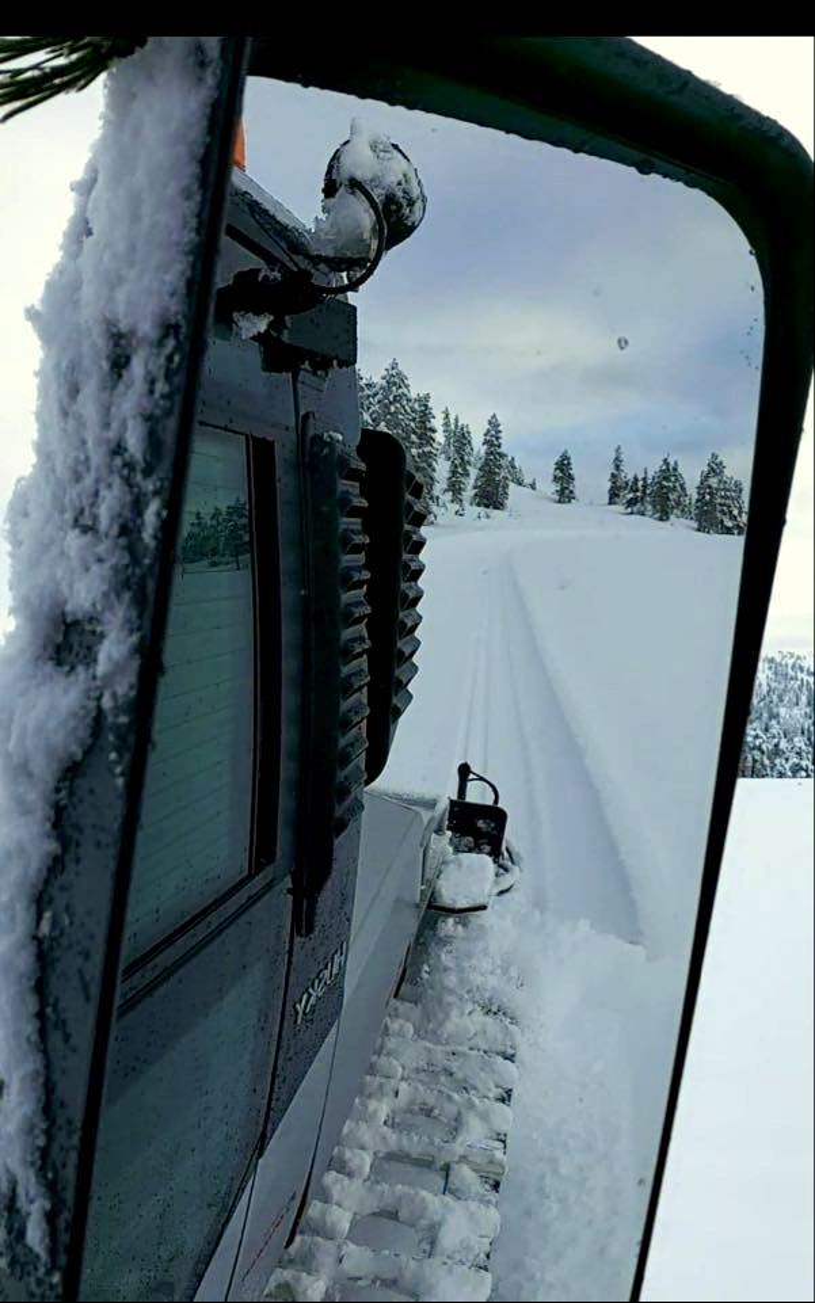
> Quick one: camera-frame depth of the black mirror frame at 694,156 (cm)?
I'd estimate 37.9 cm.
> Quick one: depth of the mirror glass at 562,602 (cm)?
I'd estimate 44.8 cm.
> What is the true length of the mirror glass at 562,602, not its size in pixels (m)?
It's about 0.393 m long.
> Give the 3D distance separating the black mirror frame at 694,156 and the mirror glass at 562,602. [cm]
About 14.8 cm apart.
